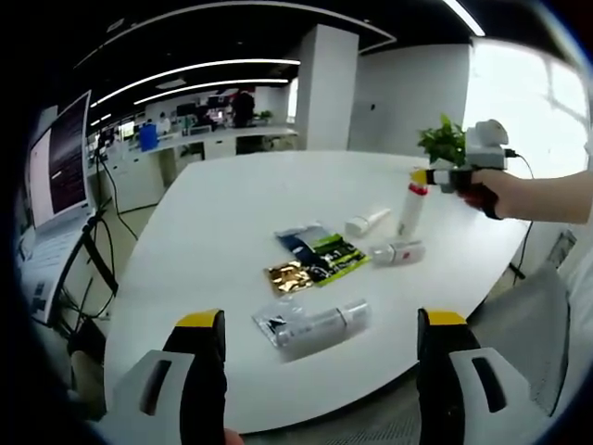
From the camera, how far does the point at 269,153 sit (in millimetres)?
1067

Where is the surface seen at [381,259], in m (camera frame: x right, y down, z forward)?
(0.118, 0.056, 0.339)

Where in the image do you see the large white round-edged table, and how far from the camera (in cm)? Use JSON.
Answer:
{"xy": [232, 204], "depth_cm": 49.8}

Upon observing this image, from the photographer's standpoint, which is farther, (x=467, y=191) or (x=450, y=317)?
(x=467, y=191)

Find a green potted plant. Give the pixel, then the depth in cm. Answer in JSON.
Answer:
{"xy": [444, 142], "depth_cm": 82.6}

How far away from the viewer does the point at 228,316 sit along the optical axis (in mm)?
230

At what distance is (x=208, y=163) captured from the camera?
0.880 m

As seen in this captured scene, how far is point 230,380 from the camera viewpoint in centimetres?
15.5

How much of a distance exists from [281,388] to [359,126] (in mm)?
3722

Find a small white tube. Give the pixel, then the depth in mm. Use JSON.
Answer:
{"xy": [367, 222], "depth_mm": 420}

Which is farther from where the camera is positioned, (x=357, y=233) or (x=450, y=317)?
(x=357, y=233)

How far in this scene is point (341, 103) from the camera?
98.02 inches

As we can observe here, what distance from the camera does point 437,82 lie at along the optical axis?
164.4 cm

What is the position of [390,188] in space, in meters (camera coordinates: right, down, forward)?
(0.280, -0.149, 0.692)

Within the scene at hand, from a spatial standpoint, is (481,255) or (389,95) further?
(389,95)

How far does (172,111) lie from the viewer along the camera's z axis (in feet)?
10.755

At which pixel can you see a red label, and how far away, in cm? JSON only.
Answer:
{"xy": [398, 251], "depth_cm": 33.7}

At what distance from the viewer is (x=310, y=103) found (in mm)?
2338

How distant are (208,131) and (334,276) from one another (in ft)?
11.284

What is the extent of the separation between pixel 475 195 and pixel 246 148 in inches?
133.78

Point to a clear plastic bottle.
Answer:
(320,324)

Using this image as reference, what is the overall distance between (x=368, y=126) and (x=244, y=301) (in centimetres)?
349.4
